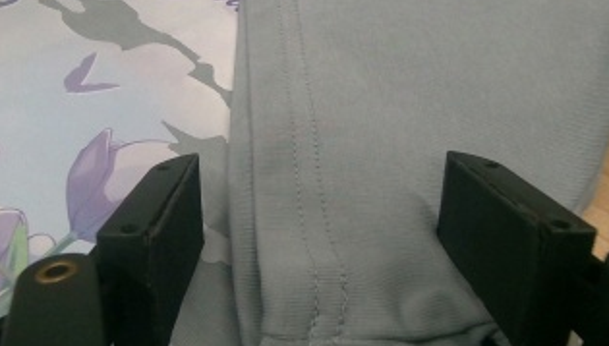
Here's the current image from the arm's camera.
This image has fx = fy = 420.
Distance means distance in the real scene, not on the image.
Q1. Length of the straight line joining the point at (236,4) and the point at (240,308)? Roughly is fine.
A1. Around 11cm.

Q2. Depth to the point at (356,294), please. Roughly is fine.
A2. The camera is 8cm from the point at (356,294).

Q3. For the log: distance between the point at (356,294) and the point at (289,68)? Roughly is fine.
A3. The distance is about 6cm.

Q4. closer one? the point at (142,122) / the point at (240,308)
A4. The point at (240,308).

